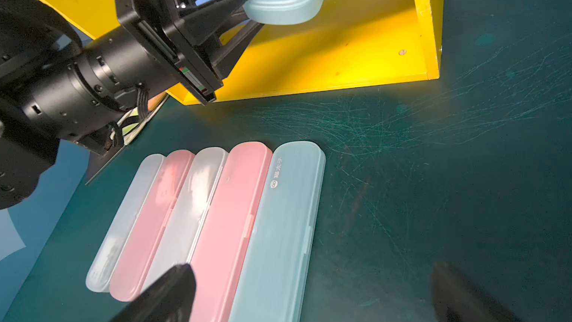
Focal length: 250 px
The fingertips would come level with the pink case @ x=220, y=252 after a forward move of 0.153 metres.
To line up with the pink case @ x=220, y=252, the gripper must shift left.
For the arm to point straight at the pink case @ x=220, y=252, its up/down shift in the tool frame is 0.168 metres down.
